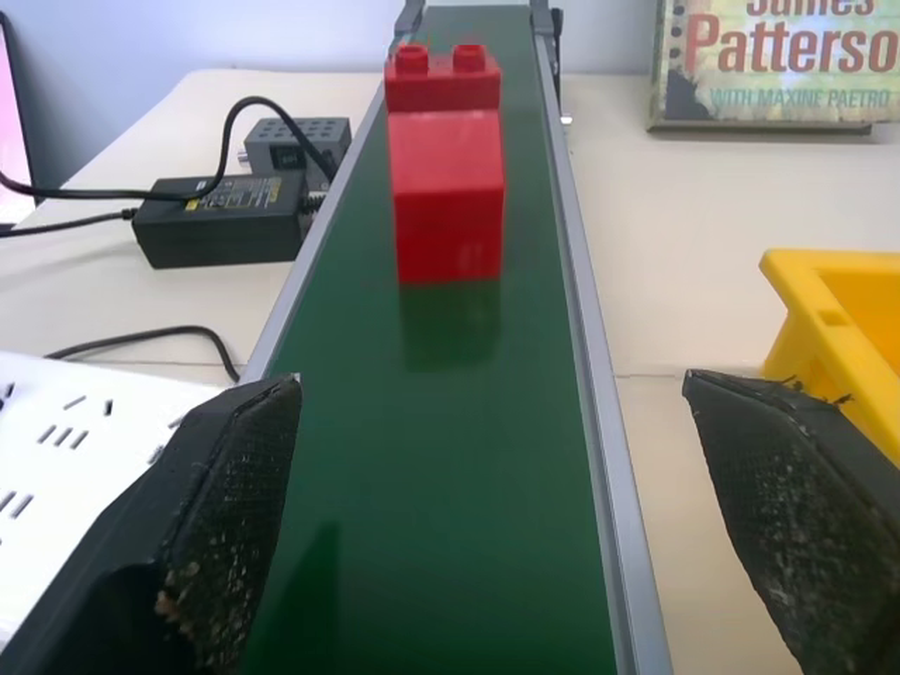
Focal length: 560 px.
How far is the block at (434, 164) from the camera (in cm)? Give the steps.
True span ≈ 3.2 cm
Edge pixels: (390, 166), (502, 161)
Apparent span = √((502 − 390)² + (166 − 161)²) = 112 px
Depth = focal length × true span / apparent span = 560 × 3.2 / 112 = 16.0 cm
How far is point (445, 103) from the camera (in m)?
0.161
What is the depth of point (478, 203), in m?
0.157
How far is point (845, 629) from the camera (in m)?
0.063
